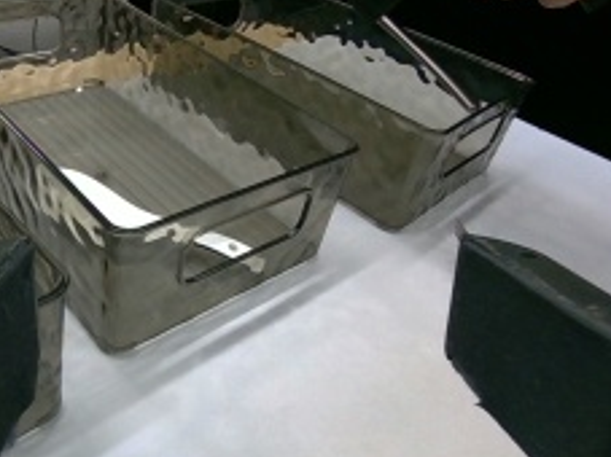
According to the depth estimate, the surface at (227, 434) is 24.8 centimeters from the camera.
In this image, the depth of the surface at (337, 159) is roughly 30.3 centimeters.
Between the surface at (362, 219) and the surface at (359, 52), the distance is 19.8 centimeters.
